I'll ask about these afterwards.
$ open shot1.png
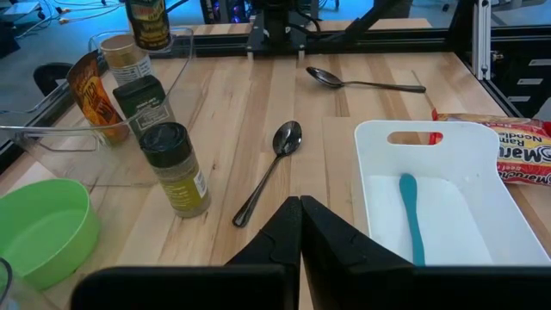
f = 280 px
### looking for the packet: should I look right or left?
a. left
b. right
b. right

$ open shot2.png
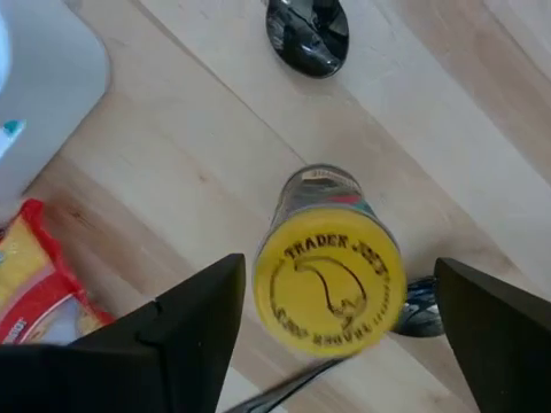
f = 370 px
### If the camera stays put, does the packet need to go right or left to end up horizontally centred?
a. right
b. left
a. right

